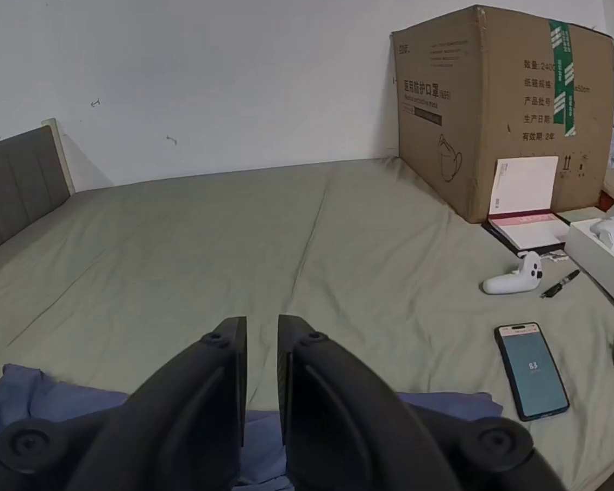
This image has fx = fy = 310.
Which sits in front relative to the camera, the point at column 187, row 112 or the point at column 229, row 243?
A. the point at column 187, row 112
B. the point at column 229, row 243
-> B. the point at column 229, row 243
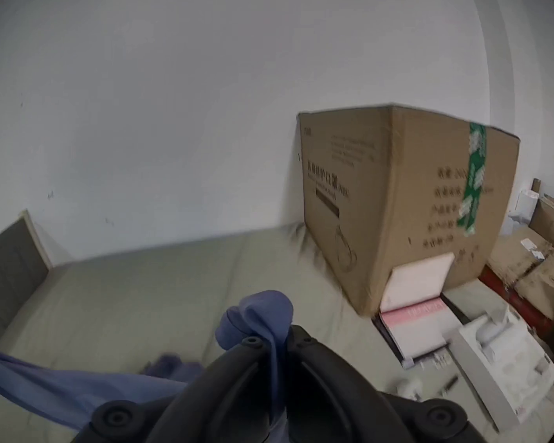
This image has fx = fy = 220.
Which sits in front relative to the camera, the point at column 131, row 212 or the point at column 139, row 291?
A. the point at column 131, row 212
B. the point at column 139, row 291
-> B. the point at column 139, row 291
